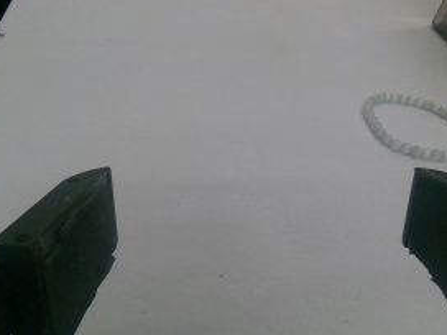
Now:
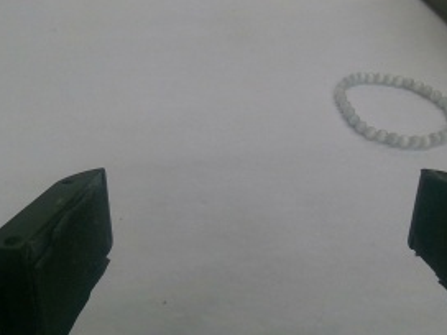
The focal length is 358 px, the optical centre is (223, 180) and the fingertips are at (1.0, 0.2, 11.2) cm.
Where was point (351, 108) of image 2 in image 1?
[378, 123]
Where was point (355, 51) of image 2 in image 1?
[380, 74]
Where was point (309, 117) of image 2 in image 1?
[341, 128]
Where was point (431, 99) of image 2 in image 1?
out of view
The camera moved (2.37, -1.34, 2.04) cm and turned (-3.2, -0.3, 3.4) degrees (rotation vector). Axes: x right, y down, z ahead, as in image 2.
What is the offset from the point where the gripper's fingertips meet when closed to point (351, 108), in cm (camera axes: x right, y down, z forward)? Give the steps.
Match in image 1: (378, 123)
Lens distortion: small
With the camera's turn undone = (378, 123) rotated by (3.2, 0.3, -3.4) degrees = (378, 93)
Disparity in x = 378 - 351 = 27 px
Pixels from centre = 378 - 223 = 155 px
Depth = (focal length × move right - pixels from centre × move ahead) / disparity = (358 × 2.37 - 155 × 2.04) / 27 = (848.46 - 316.2) / 27 = 532.26 / 27 = 19.7 cm
Right of the camera = (x - centre x) × depth / focal length = (351 - 223) × 19.7 / 358 = 7.0 cm
Down from the camera = (y - centre y) × depth / focal length = (108 - 180) × 19.7 / 358 = -4.0 cm
Offset = (right, down, depth) - fingertips = (7.0, -4.0, 19.7) - (1.0, 0.2, 11.2) = (6.0, -4.2, 8.5) cm
Between the fingers? no
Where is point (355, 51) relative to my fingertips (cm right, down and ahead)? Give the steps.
Match in image 1: (380, 74)
Lens distortion: small
With the camera's turn undone = (380, 74) rotated by (3.2, 0.3, -3.4) degrees = (378, 42)
Disparity in x = 378 - 355 = 23 px
Pixels from centre = 378 - 223 = 155 px
Depth = (focal length × move right - pixels from centre × move ahead) / disparity = (358 × 2.37 - 155 × 2.04) / 23 = (848.46 - 316.2) / 23 = 532.26 / 23 = 23.1 cm
Right of the camera = (x - centre x) × depth / focal length = (355 - 223) × 23.1 / 358 = 8.5 cm
Down from the camera = (y - centre y) × depth / focal length = (51 - 180) × 23.1 / 358 = -8.3 cm
Offset = (right, down, depth) - fingertips = (8.5, -8.3, 23.1) - (1.0, 0.2, 11.2) = (7.5, -8.5, 11.9) cm
Between the fingers? no
